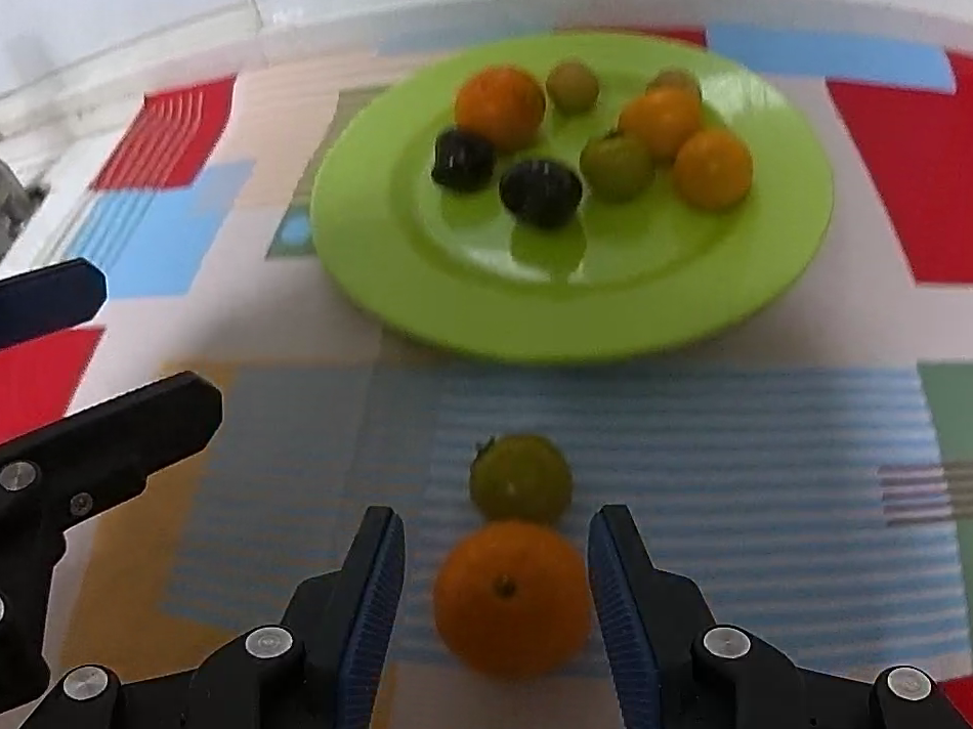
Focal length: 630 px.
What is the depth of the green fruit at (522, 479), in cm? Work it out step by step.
Real size ≈ 2.9 cm
Opposite edges: (470, 474), (573, 484)
Apparent size = sqrt((573 - 470)^2 + (484 - 474)^2) = 103 px
Depth = focal length * real size / apparent size = 630 * 2.9 / 103 = 17.7 cm
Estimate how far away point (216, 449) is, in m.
0.214
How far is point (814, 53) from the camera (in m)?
0.296
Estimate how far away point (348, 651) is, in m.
0.079
